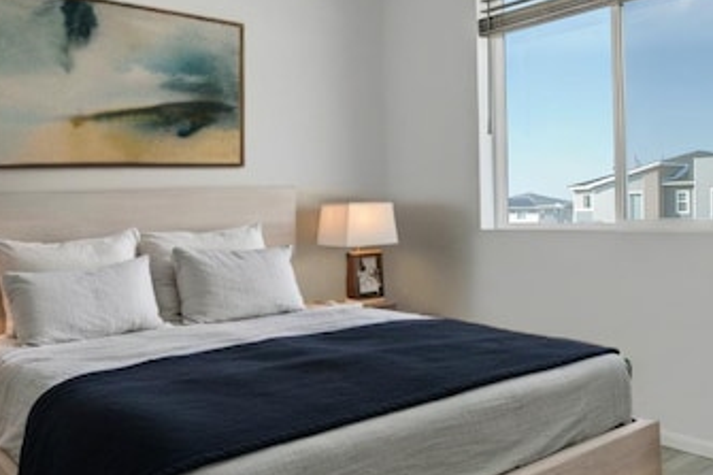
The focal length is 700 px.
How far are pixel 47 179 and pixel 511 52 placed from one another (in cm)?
266

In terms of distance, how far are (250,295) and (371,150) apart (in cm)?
171

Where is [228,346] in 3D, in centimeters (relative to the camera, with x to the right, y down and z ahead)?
(-48, 41, 266)

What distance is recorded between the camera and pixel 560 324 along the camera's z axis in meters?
3.75

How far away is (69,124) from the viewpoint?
3437 mm

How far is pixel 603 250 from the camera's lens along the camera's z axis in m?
3.53

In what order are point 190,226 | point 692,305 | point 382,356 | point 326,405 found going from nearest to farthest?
point 326,405 → point 382,356 → point 692,305 → point 190,226

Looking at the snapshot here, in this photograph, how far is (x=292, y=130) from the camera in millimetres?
4305

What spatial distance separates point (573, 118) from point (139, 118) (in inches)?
91.4

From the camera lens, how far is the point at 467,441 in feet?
6.62

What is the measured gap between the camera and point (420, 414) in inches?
77.2

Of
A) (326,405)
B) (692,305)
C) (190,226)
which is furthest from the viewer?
(190,226)

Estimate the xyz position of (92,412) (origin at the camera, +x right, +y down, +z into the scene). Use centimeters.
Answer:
(-71, 47, 189)

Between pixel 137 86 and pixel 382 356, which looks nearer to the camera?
pixel 382 356

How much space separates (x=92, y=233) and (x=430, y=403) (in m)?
2.10

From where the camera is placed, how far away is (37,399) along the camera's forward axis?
2.19 metres

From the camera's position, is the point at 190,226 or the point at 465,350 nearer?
the point at 465,350

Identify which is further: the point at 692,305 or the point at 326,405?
the point at 692,305

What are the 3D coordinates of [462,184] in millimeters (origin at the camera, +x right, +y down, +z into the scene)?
(647, -325, 4260)

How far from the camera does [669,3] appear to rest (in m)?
3.35

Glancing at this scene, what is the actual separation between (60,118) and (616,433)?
282 centimetres

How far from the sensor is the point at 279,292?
3.44 meters

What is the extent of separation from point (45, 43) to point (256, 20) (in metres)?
1.24
